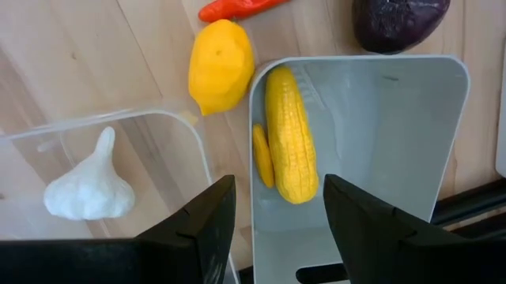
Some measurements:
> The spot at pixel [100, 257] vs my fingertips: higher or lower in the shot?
Lower
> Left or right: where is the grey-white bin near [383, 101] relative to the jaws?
right
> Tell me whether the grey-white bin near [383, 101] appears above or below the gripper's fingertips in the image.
Above
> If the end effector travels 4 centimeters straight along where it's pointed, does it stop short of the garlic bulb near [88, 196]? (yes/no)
Yes
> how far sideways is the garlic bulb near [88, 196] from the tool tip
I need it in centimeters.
left by 13.1
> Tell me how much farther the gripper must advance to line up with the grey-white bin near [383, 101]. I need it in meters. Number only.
0.132
